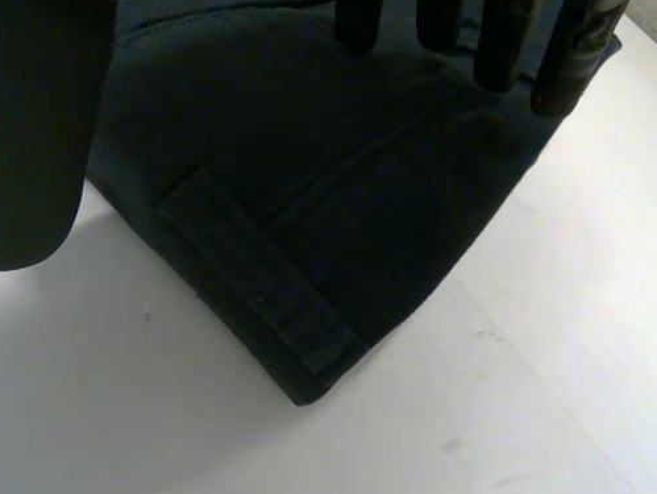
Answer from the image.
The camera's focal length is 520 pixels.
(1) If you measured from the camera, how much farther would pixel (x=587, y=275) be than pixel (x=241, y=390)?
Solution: 9.9 cm
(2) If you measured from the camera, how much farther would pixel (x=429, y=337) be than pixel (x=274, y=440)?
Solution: 4.1 cm
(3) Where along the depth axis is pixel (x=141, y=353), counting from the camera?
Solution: 12.2 cm
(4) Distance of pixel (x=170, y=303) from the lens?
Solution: 13.2 cm
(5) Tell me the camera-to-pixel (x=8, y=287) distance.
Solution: 11.7 cm
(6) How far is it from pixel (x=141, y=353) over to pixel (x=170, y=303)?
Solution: 1.5 cm
